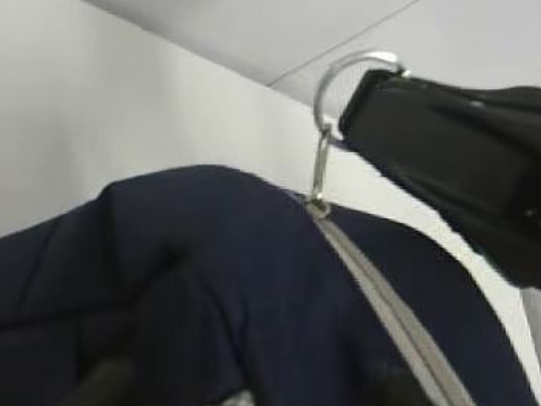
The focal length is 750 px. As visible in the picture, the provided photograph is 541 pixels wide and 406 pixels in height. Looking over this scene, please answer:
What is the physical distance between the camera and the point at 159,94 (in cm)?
51.9

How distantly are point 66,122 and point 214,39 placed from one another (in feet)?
0.516

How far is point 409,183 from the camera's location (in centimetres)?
22.9

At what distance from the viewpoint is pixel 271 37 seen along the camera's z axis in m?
0.561

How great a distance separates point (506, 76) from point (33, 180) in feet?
1.285

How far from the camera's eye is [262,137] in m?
0.598

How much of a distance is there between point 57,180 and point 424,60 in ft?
1.018

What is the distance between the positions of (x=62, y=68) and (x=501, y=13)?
12.16 inches

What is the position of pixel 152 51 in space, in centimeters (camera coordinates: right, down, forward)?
(-8.3, -10.6, 53.3)

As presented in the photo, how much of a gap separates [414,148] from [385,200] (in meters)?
0.489

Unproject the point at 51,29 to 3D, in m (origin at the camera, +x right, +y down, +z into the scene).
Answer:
(-0.134, -0.105, 0.462)

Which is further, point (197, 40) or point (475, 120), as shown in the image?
point (197, 40)

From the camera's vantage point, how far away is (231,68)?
0.593 meters

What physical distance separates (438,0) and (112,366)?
1.564 ft

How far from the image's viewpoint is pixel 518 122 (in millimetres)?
217

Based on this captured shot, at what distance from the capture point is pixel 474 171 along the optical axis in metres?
0.222

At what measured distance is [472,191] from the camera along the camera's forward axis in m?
0.224

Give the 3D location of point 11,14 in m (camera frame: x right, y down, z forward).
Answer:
(-0.150, -0.109, 0.440)

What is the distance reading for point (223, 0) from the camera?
1.710 feet
